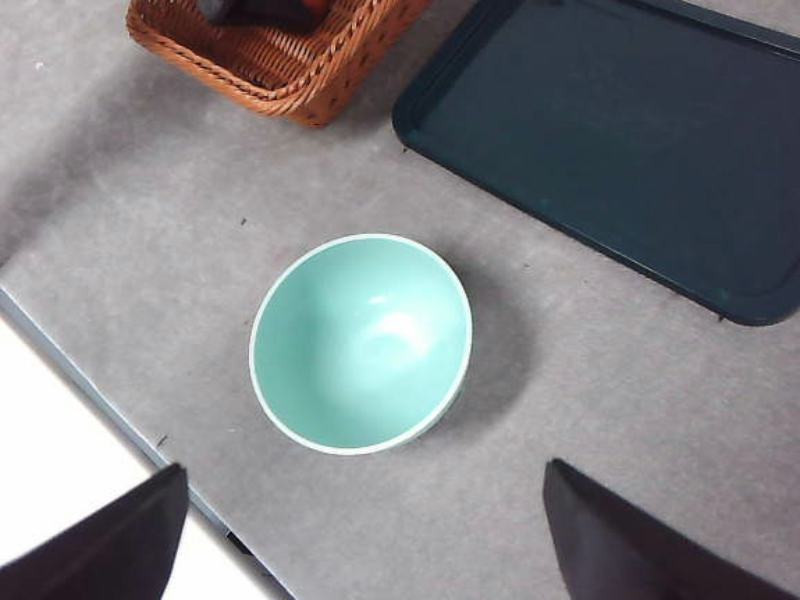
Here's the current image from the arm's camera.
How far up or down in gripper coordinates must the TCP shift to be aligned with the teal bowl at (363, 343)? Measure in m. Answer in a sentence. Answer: The gripper should go 0.07 m down.
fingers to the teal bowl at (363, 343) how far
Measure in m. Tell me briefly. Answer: 0.26 m in a straight line.
